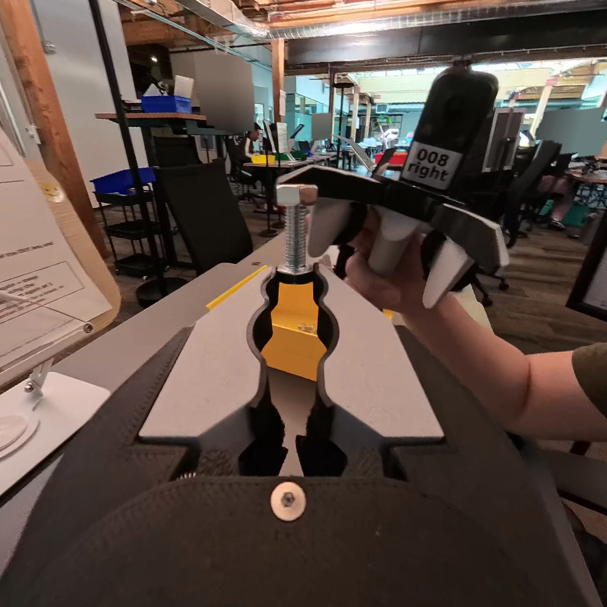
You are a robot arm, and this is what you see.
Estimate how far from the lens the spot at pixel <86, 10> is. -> Roughly 394.8 centimetres.
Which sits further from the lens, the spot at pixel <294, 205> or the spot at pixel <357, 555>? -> The spot at pixel <294, 205> sits farther back.
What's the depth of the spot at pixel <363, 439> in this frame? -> Depth: 6.7 centimetres.
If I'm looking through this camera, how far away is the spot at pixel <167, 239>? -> 256.7 centimetres from the camera.
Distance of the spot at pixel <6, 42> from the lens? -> 193.9 centimetres from the camera.
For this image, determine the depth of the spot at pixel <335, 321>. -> Its depth is about 9.8 centimetres.
